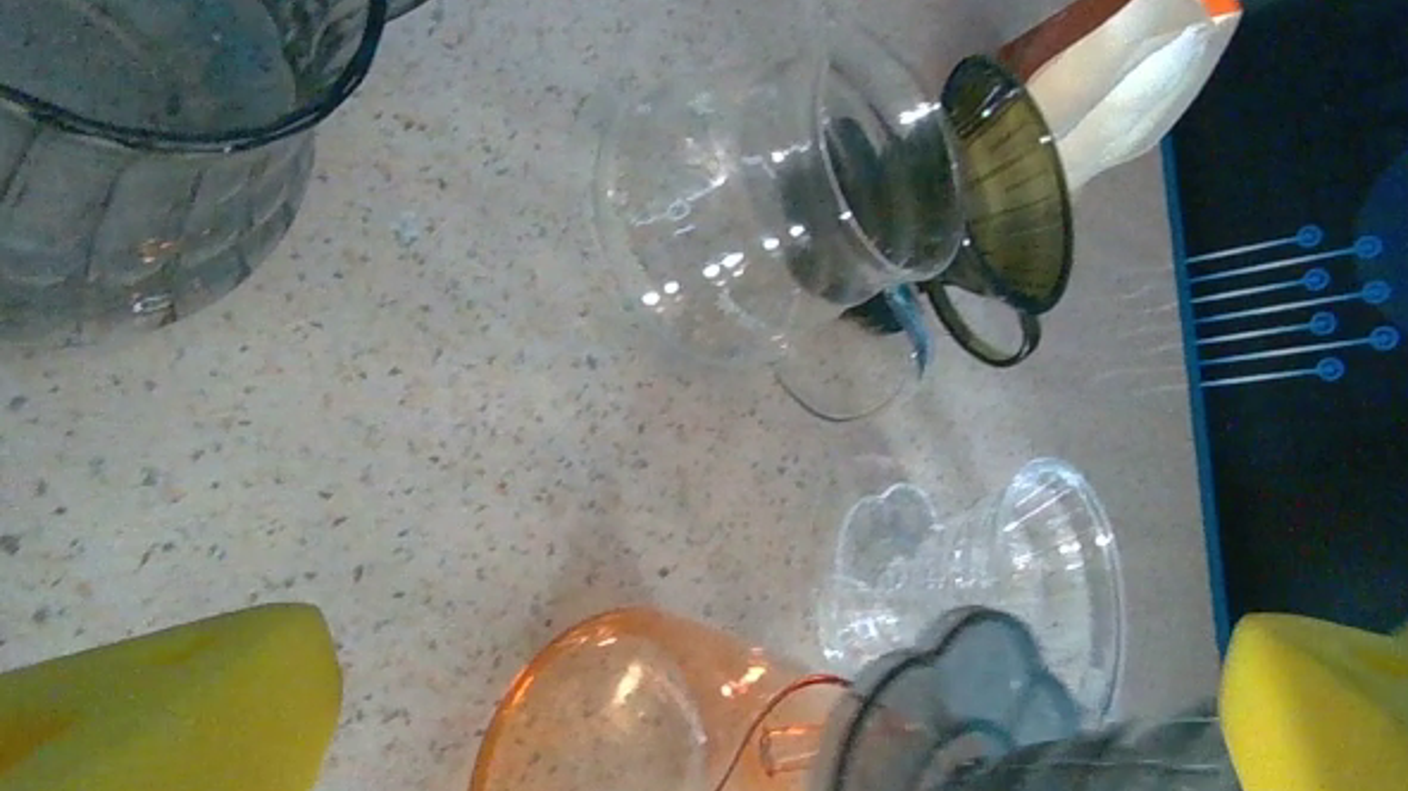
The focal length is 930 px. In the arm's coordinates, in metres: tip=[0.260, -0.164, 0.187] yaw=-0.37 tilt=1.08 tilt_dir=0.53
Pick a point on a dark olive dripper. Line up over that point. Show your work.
Dark olive dripper: pixel (1001, 215)
Where the gripper would land: (178, 622)
Offset right in the image ≈ 0.284 m
Offset up in the image ≈ 0.172 m
Image right, in the arm's axes = (cos(yaw), sin(yaw)) = (cos(-0.37), sin(-0.37)) = (0.932, -0.362)
Image up, in the arm's axes = (-sin(yaw), cos(yaw)) = (0.362, 0.932)
Move = offset right * image right + offset up * image up = 0.284 * (0.932, -0.362) + 0.172 * (0.362, 0.932) = (0.327, 0.057) m
New position = tip + move = (0.260, -0.164) + (0.327, 0.057) = (0.587, -0.107) m
Distance to move = sqrt(0.327^2 + 0.057^2) = 0.332 m
Lined up to begin with (within 0.02 m)? 0.332 >= 0.02, so no
